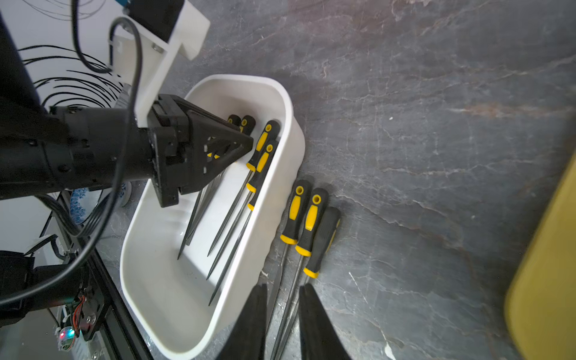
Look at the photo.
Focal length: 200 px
sideways alignment to the white storage box at (166,289) (centimeters; count right as positive) = -12.9
forward end effector travel left to the white storage box at (166,289) (centimeters) = 8.5
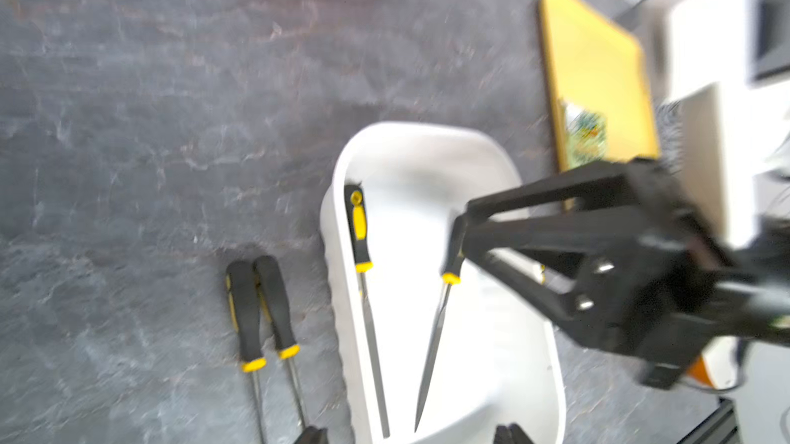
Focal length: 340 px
sideways alignment to the white rectangular plastic storage box at (422,168) (centimeters; positive means right) = +1.0
forward end effector travel left to the white rectangular plastic storage box at (422,168) (centimeters) = 21.8
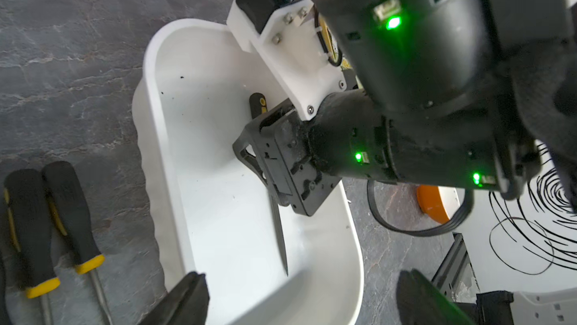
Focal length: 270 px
sideways alignment to the white rectangular plastic storage box at (281,321) (centimeters; count right as positive) = -1.8
forward end effector travel left to the white rectangular plastic storage box at (281,321) (centimeters) = 7.9
